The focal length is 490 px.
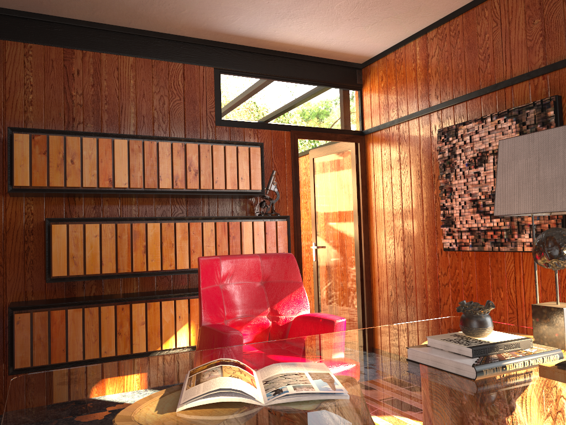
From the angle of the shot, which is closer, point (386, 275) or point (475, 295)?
point (475, 295)

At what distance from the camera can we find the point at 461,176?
3.31 metres

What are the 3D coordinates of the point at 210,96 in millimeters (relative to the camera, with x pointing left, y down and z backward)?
(560, -892, -3778)

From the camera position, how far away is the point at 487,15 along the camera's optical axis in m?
3.19

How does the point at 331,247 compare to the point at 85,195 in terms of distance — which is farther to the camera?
the point at 331,247

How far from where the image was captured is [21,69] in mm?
3212

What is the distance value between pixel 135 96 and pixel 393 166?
2093mm

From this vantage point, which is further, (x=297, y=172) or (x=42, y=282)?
(x=297, y=172)

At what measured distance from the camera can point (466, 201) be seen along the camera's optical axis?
3.27m

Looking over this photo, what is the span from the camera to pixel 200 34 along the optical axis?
366cm

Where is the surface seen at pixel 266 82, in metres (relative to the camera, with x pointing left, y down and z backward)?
(0.14, -1.06, -4.02)

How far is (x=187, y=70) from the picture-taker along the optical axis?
12.2 feet

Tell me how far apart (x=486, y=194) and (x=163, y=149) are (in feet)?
6.96

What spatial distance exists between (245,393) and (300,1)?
2.72 meters

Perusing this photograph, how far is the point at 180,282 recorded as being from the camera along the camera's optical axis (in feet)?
11.8

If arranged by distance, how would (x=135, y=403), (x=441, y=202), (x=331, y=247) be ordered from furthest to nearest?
1. (x=331, y=247)
2. (x=441, y=202)
3. (x=135, y=403)

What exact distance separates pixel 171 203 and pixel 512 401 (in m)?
2.84

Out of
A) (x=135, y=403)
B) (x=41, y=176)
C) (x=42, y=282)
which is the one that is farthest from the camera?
(x=42, y=282)

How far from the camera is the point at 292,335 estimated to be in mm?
2565

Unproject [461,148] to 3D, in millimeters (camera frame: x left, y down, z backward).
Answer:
(-1212, -436, -3321)

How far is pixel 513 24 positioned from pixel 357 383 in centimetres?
263

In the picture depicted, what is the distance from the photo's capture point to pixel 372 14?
343 centimetres

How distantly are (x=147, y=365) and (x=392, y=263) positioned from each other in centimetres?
281
